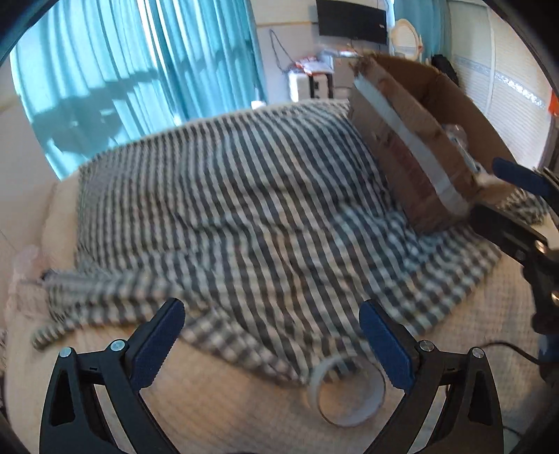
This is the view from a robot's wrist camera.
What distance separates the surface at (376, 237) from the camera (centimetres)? about 26.2 cm
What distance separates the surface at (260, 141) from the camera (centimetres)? about 34.9 cm
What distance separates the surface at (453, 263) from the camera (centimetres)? about 19.3 cm
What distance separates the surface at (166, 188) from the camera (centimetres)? about 35.9 cm
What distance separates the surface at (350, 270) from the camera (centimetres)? about 25.0 cm
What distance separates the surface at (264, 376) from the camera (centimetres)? about 17.2 cm
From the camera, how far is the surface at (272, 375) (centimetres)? about 17.2 cm
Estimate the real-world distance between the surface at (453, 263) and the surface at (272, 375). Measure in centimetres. about 24.5 cm
